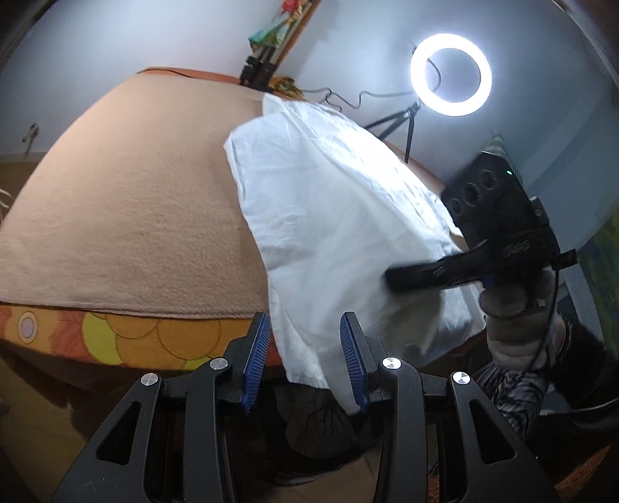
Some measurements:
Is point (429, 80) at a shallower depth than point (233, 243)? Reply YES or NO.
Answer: NO
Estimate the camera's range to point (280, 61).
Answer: approx. 41.3 centimetres
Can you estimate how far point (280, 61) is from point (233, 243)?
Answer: approx. 49.5 centimetres
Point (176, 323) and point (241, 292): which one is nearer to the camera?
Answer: point (176, 323)
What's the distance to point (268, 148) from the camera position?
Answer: approx. 26.5 centimetres
